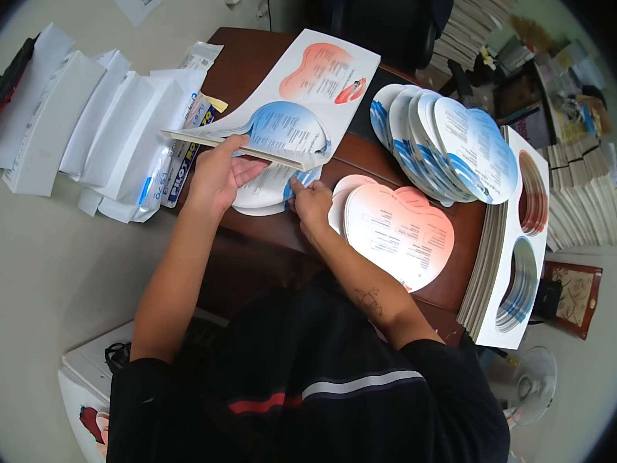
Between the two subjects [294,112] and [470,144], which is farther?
[294,112]

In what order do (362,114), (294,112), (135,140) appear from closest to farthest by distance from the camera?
1. (135,140)
2. (294,112)
3. (362,114)

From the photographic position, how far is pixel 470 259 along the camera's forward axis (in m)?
0.611

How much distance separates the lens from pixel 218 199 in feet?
0.951

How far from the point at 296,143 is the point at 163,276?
40.3cm

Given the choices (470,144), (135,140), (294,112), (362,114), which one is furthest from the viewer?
(362,114)

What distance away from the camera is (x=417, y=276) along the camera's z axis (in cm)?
51.3

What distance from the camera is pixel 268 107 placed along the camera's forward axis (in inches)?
21.63

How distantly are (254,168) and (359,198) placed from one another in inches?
10.29

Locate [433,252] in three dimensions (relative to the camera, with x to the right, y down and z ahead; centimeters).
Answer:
(30.3, 4.8, 51.3)

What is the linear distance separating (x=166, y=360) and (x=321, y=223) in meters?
0.333

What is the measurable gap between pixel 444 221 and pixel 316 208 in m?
0.340

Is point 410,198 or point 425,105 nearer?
point 425,105

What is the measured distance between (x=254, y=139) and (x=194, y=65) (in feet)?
1.232

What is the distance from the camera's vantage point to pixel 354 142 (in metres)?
0.605

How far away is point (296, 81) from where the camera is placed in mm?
580

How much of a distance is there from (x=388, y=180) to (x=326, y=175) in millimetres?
171

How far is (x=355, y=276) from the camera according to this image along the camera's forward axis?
37.3 cm

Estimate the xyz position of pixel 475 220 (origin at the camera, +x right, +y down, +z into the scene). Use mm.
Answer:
(531, -42, 614)

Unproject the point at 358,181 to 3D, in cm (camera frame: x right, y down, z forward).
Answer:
(12.2, -12.2, 55.8)

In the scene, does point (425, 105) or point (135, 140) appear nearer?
point (135, 140)

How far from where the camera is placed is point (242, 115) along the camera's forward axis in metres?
0.512

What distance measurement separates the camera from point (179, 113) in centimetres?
39.7
